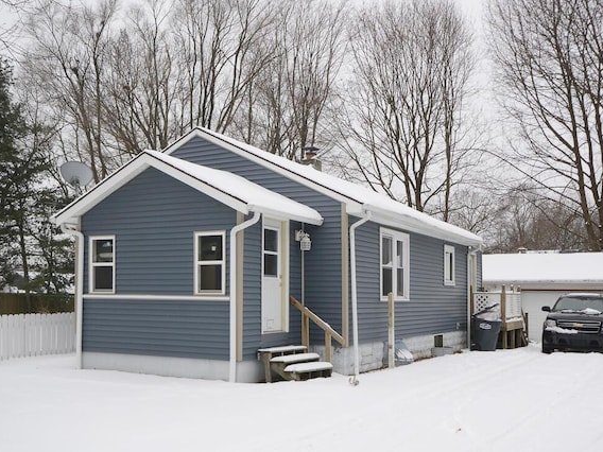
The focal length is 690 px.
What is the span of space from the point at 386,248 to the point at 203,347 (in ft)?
17.0

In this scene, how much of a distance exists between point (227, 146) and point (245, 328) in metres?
4.48

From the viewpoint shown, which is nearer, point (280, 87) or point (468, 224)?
point (280, 87)

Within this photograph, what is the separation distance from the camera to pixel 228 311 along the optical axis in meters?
11.7

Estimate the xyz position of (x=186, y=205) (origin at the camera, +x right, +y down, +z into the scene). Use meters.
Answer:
(-2.06, -0.37, 12.44)

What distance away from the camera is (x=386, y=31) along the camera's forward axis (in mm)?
30769

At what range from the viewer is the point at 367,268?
14.1 m

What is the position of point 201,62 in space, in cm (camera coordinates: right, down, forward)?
(-421, -689, 2922)

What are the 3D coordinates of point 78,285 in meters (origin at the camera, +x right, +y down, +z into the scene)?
(-4.35, 1.17, 13.61)

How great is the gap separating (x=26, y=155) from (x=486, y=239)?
29764mm

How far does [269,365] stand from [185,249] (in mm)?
2540

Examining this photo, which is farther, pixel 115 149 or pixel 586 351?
pixel 115 149

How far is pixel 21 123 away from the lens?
25.5 metres

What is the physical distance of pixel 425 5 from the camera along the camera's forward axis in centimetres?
3033

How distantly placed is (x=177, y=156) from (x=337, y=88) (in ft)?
56.8

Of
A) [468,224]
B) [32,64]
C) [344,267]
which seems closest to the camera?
[344,267]

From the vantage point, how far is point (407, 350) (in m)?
15.6

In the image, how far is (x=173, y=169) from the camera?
12.2 meters

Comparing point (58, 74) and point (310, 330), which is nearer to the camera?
point (310, 330)

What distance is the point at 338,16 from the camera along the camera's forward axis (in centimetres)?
3083

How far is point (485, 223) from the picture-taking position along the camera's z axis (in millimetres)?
42733

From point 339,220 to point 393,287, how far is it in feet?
9.36

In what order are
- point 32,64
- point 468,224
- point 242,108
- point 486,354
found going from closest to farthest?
point 486,354 → point 32,64 → point 242,108 → point 468,224
